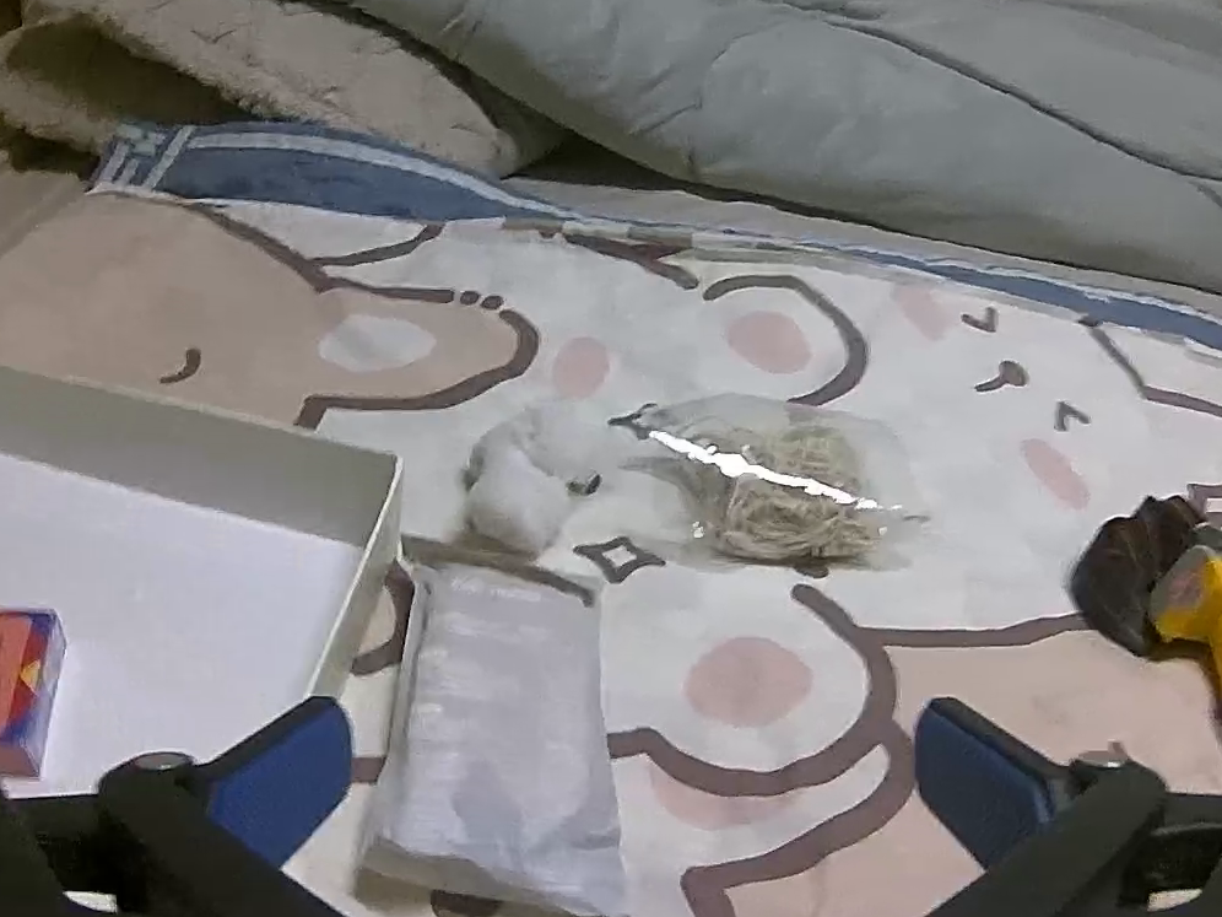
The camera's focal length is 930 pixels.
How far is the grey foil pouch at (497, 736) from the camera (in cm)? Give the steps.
Real size ≈ 7.3 cm
Opposite edges: (391, 717), (609, 756)
Size in the image = sqrt((609 - 391)^2 + (756 - 717)^2) = 221 px
Distance from the camera = focal length * real size / size in the image = 930 * 7.3 / 221 = 30.7 cm
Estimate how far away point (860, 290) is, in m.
0.528
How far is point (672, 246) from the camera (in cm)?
54.1
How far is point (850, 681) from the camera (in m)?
0.338
